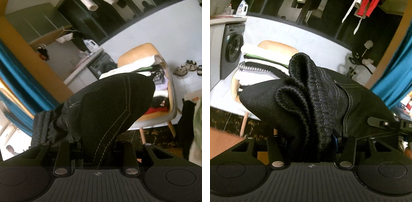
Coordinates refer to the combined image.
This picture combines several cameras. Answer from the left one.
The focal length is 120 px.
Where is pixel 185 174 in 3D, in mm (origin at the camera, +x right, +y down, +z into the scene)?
(48, 40, 45)

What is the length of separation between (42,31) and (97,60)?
113.9cm

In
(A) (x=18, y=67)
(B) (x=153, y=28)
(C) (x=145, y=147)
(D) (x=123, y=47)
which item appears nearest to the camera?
(C) (x=145, y=147)

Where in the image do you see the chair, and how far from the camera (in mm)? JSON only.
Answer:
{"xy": [158, 114], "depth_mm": 788}

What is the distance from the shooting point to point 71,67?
2.310 meters

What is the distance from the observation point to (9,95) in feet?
4.399

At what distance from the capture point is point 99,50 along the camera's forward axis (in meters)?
2.268

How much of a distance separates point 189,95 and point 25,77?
4.431ft

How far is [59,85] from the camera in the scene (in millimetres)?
1356

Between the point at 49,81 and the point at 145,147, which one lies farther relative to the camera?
the point at 49,81

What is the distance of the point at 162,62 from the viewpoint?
2.692 feet

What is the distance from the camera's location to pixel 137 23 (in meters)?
1.732

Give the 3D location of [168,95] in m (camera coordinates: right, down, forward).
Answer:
(0.458, -0.042, 0.713)

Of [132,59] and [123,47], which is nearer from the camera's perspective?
[132,59]

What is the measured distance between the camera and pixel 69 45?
2.385 m

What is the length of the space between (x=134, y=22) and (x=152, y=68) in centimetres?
159.0

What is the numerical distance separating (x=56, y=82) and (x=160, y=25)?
1873 millimetres

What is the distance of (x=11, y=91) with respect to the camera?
4.107ft
